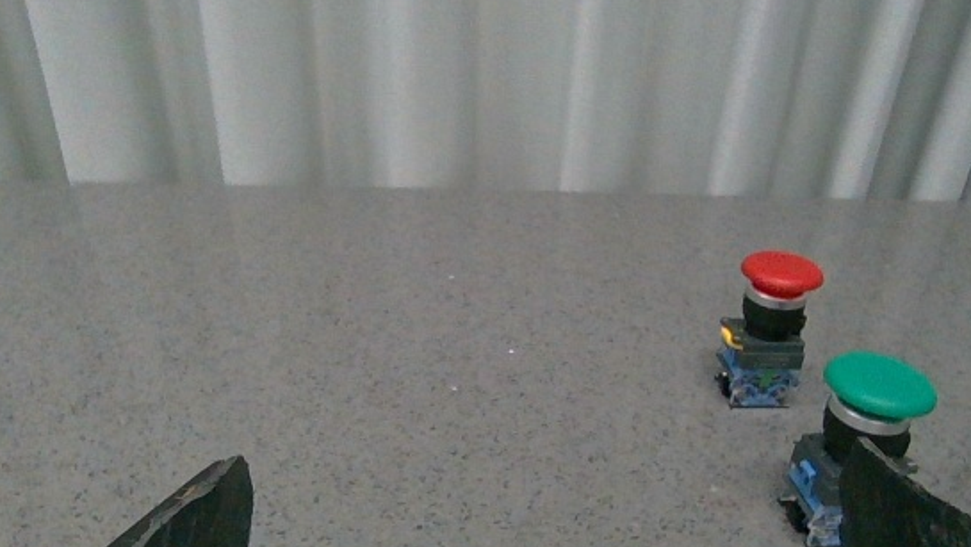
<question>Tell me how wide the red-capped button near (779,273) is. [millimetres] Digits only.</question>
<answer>35</answer>
